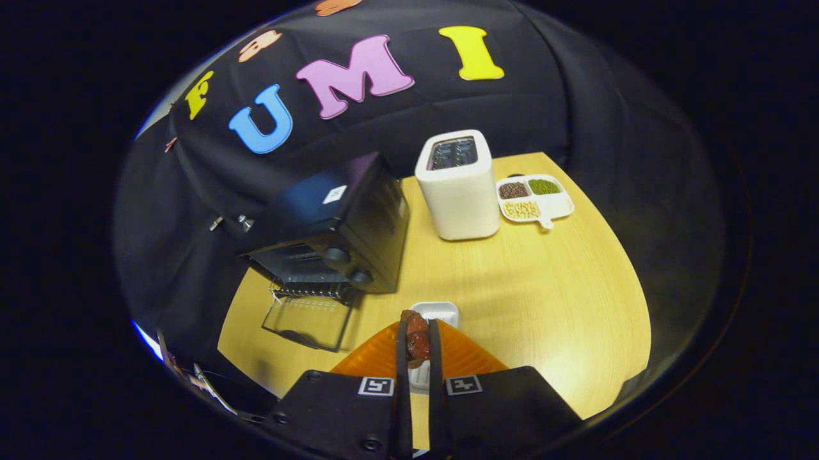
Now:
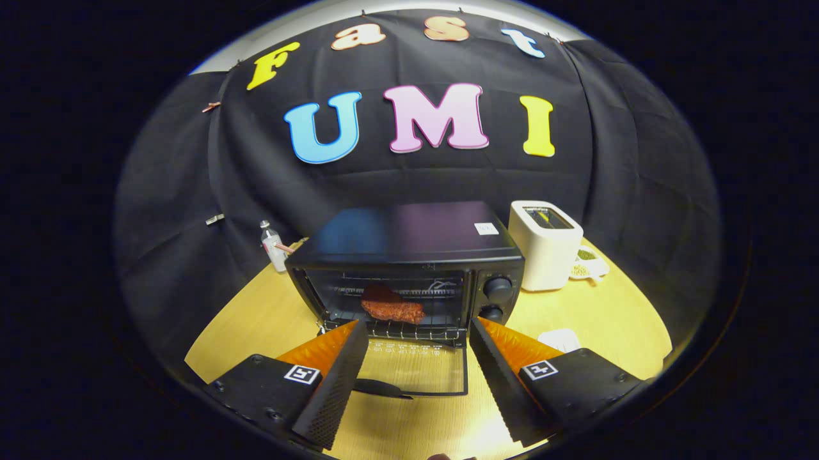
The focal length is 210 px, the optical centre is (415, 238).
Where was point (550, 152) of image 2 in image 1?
[498, 74]
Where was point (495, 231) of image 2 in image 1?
[339, 196]
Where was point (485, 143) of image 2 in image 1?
[410, 82]
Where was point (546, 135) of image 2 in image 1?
[486, 59]
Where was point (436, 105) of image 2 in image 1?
[346, 66]
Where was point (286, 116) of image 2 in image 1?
[230, 125]
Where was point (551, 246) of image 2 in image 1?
[439, 191]
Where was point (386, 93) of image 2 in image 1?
[298, 75]
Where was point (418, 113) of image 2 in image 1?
[332, 79]
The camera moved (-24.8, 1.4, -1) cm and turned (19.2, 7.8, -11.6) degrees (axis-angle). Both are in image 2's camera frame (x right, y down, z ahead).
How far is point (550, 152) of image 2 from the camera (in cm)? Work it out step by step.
Match in image 1: (498, 74)
Lens distortion: too large to triangulate
Depth: about 64.5 cm
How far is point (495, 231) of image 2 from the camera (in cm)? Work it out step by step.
Match in image 1: (339, 196)
Lens distortion: too large to triangulate
Depth: about 28.0 cm
